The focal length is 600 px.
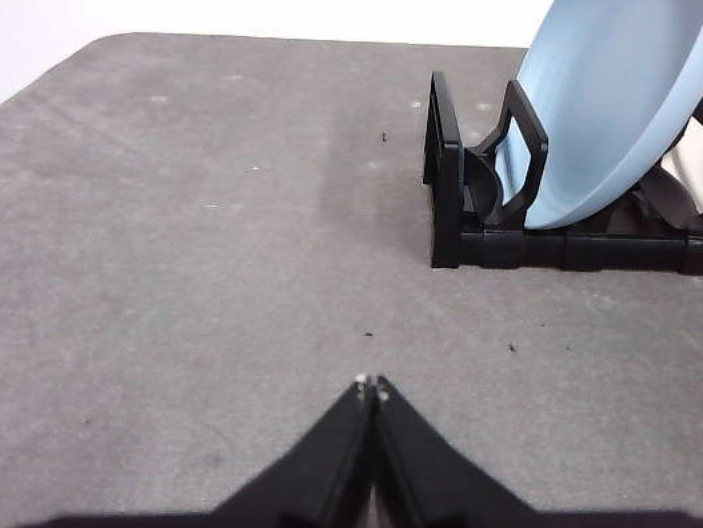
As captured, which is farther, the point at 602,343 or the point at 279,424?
the point at 602,343

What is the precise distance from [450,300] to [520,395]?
73 millimetres

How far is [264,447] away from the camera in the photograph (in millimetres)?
253

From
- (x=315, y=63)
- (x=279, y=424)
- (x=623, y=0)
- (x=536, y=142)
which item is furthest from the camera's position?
(x=315, y=63)

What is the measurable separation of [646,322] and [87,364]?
284 millimetres

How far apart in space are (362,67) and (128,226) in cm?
35.6

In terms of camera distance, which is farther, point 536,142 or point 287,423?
point 536,142

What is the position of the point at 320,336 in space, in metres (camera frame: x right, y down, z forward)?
(-0.016, 0.037, 0.308)

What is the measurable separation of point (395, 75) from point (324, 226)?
300mm

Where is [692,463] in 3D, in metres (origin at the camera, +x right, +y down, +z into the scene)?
(0.142, 0.083, 0.247)

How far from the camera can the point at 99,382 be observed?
0.924 ft

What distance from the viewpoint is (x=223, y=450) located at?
0.252 m

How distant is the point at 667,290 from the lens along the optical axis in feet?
1.121

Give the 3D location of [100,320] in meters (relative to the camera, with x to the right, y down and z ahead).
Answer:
(-0.129, 0.029, 0.316)

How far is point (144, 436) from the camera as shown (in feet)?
0.844

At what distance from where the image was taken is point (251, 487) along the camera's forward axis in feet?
0.278

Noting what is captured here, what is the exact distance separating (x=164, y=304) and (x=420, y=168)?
0.742ft

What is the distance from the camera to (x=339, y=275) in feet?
1.153

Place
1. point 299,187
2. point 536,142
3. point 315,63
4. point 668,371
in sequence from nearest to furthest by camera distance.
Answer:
point 668,371 → point 536,142 → point 299,187 → point 315,63

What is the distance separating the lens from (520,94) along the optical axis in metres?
0.379

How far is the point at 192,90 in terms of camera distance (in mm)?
587

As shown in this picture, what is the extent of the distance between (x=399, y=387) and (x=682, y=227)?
0.675ft

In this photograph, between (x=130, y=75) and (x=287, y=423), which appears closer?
(x=287, y=423)
